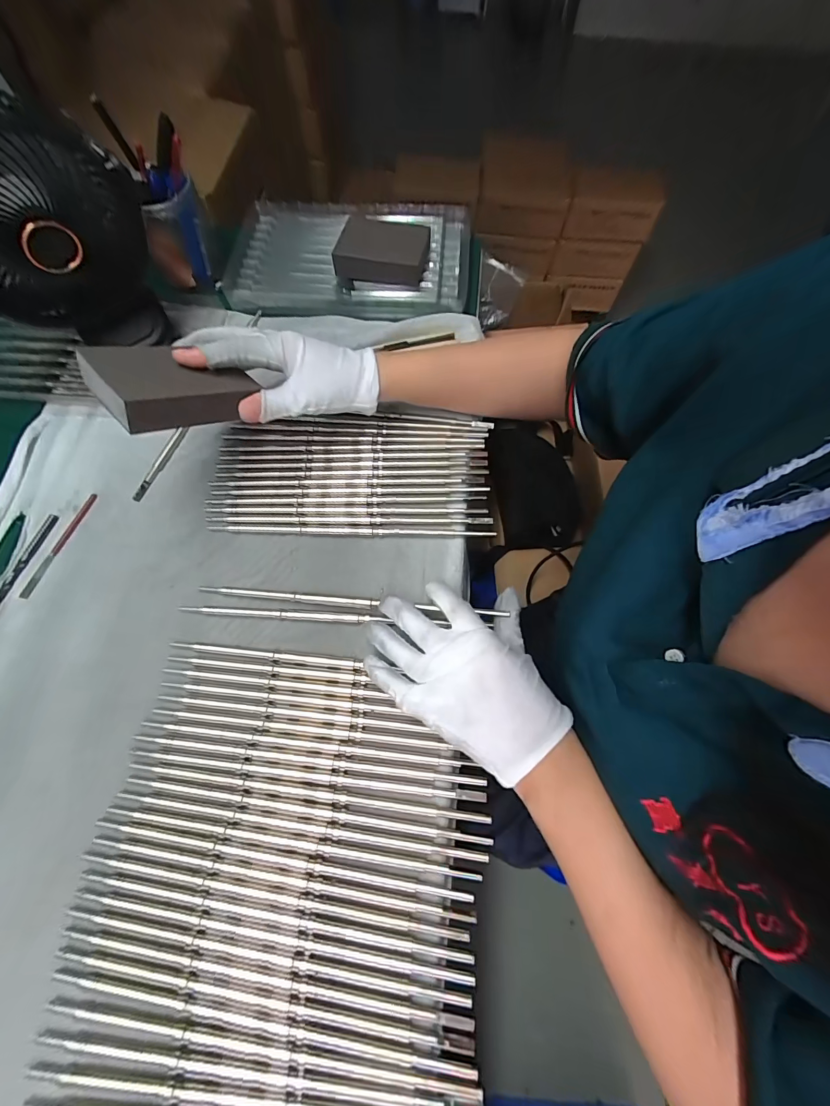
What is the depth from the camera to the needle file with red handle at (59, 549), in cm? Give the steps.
Edge pixels: (95, 493), (21, 599)
Real span across the line of sight ≈ 12.1 cm
Apparent span = sqrt((95 - 21)^2 + (599 - 493)^2) = 129 px
Focal length ≈ 390 px
Depth = focal length * real span / apparent span = 390 * 12.1 / 129 = 36.6 cm
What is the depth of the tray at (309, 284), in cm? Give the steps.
Edge pixels: (230, 258), (469, 264)
Real span across the line of sight ≈ 30.2 cm
Apparent span = sqrt((469 - 230)^2 + (264 - 258)^2) = 239 px
Depth = focal length * real span / apparent span = 390 * 30.2 / 239 = 49.3 cm
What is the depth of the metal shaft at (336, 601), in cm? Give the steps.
Edge pixels: (203, 591), (509, 613)
Real span across the line of sight ≈ 25.9 cm
Apparent span = sqrt((509 - 203)^2 + (613 - 591)^2) = 307 px
Depth = focal length * real span / apparent span = 390 * 25.9 / 307 = 32.9 cm
